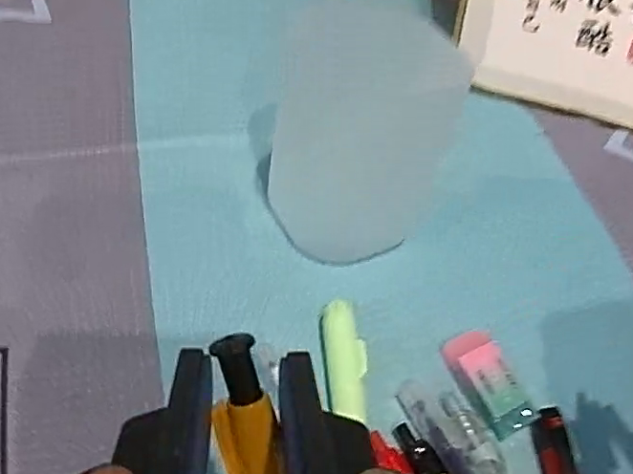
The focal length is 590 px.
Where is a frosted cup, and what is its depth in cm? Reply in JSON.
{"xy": [364, 132], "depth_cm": 20.8}
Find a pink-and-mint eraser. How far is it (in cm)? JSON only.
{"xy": [484, 373], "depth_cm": 22.1}
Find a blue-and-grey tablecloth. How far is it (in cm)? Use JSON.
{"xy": [20, 191], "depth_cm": 27.7}
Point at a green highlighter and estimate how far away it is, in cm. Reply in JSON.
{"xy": [344, 362], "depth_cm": 21.9}
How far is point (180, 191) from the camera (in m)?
0.287
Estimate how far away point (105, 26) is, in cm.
38.7
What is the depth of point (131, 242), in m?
0.263
